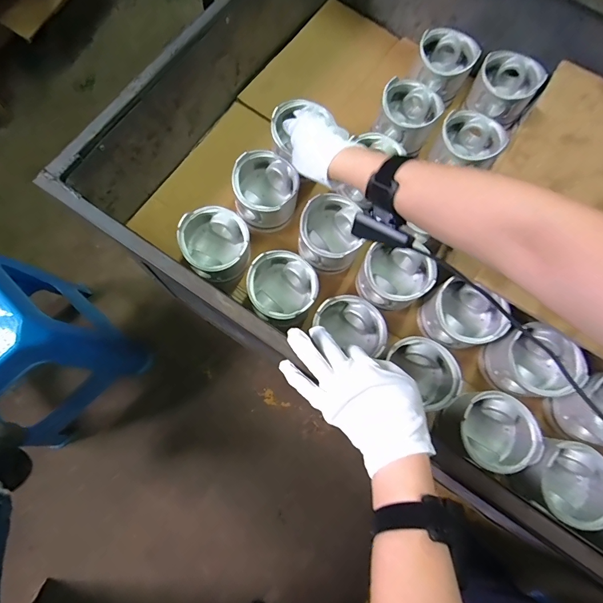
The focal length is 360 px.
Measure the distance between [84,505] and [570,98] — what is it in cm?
138.4

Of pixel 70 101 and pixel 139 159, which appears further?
pixel 70 101

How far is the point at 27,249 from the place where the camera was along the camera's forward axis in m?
1.151

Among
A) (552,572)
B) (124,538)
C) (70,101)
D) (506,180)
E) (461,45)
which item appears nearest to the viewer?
(506,180)

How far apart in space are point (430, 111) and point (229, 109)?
0.368m

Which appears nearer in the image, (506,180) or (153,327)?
(506,180)

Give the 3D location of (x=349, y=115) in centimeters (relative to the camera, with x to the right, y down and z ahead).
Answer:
(10.7, -42.5, 84.6)

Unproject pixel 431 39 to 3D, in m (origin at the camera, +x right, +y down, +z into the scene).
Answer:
(0.239, -0.484, 0.692)

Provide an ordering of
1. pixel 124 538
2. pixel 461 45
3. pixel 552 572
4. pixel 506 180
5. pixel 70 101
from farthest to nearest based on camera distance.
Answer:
pixel 70 101
pixel 124 538
pixel 461 45
pixel 552 572
pixel 506 180

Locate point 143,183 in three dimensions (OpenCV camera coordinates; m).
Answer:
(-0.269, -0.198, 0.605)

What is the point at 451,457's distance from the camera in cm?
40.6

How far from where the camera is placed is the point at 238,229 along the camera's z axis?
560 millimetres

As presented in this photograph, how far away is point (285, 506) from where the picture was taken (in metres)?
0.972

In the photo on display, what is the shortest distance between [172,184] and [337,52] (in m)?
0.484

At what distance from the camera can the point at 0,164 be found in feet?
3.891

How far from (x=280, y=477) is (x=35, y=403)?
0.733 m

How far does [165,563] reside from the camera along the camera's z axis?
91.5cm

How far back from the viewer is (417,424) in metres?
0.363

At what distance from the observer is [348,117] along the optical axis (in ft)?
2.781

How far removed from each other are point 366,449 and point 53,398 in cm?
104.7

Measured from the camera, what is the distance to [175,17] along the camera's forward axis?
1.460m

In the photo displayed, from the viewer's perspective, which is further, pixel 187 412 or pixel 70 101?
pixel 70 101

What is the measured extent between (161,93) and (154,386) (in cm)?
79.8
